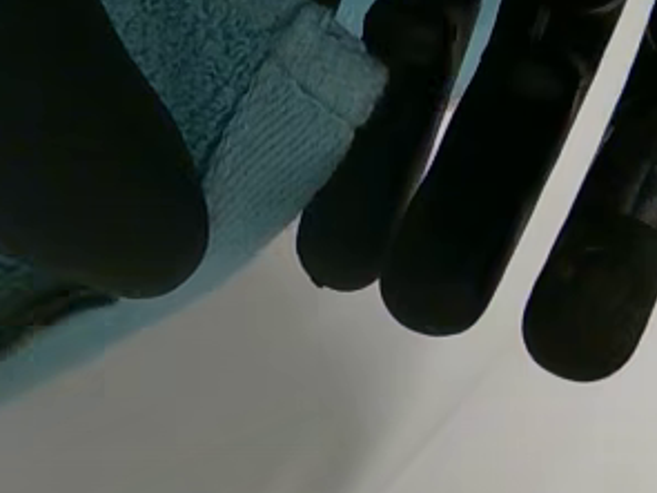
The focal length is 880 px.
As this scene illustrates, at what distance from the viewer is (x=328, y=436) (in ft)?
0.762

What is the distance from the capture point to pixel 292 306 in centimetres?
23.8

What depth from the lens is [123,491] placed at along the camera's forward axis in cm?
19.6

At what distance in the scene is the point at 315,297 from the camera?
244mm

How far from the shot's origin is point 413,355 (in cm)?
25.7

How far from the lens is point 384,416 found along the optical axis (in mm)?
245

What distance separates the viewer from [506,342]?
0.924ft

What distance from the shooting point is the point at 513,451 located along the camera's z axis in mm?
269
